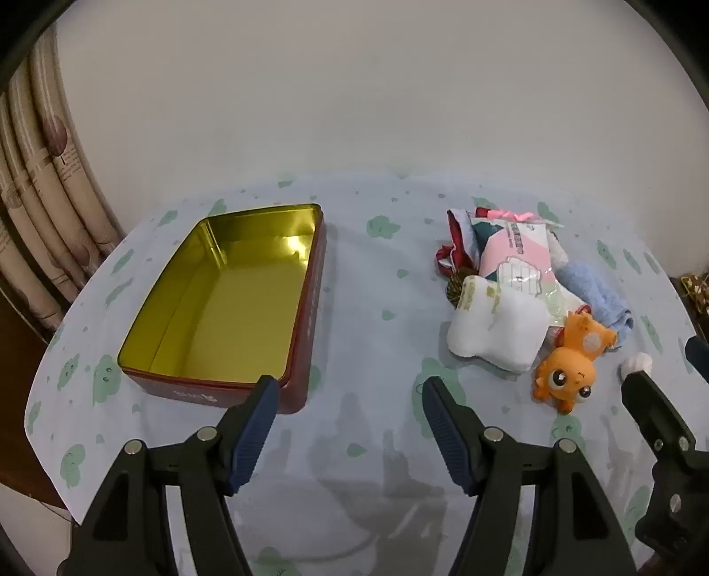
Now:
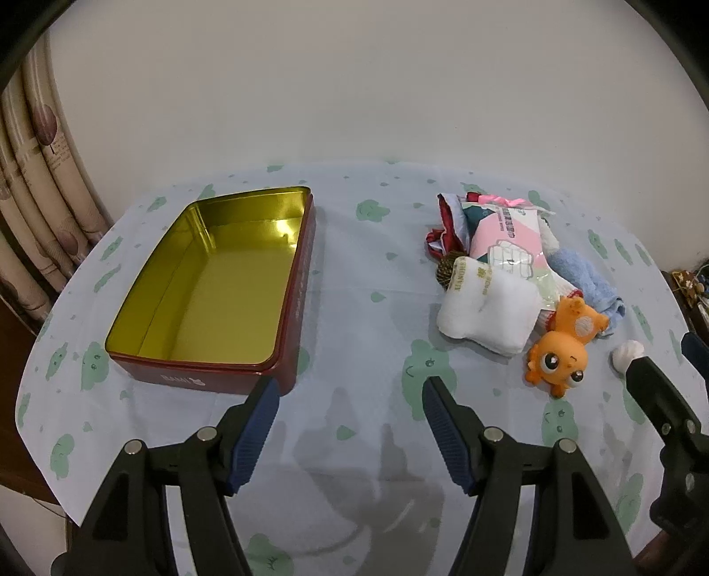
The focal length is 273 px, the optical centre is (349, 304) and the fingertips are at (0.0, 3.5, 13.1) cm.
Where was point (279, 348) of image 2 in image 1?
[291, 366]
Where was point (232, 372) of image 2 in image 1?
[244, 390]
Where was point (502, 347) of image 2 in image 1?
[511, 365]
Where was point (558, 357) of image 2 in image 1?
[566, 373]
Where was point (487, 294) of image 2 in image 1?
[496, 313]
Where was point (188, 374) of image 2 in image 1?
[200, 391]
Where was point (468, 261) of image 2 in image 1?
[477, 280]
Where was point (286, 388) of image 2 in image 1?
[295, 404]
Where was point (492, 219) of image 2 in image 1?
[501, 236]
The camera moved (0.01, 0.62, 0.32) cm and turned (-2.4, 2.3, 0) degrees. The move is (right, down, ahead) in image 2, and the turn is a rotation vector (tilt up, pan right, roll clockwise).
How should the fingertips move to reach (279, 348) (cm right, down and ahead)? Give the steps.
Match in image 1: (291, 366)
Lens distortion: small
With the camera's turn undone = (291, 366) rotated by (2.4, -2.3, 0) degrees = (280, 355)
Shift in y = 355 − 348 = 7 px, too small to triangulate
Estimated depth ≈ 16.8 cm
Right of the camera ≈ -4.5 cm
Down from the camera ≈ 2.8 cm
Offset = (right, down, depth) − fingertips = (-4.5, 2.8, 16.8) − (0.0, 3.5, 13.1) = (-4.5, -0.7, 3.7) cm
Would the fingertips close on that exact spot? no
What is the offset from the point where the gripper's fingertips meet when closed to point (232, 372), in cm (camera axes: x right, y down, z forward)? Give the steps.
Match in image 1: (244, 390)
Lens distortion: small
With the camera's turn undone = (244, 390) rotated by (2.4, -2.3, 0) degrees = (233, 379)
Shift in y = 379 − 372 = 7 px, too small to triangulate
Estimated depth ≈ 16.2 cm
Right of the camera ≈ -7.6 cm
Down from the camera ≈ 4.4 cm
Offset = (right, down, depth) − fingertips = (-7.6, 4.4, 16.2) − (0.0, 3.5, 13.1) = (-7.6, 0.9, 3.1) cm
Would the fingertips close on that exact spot? no
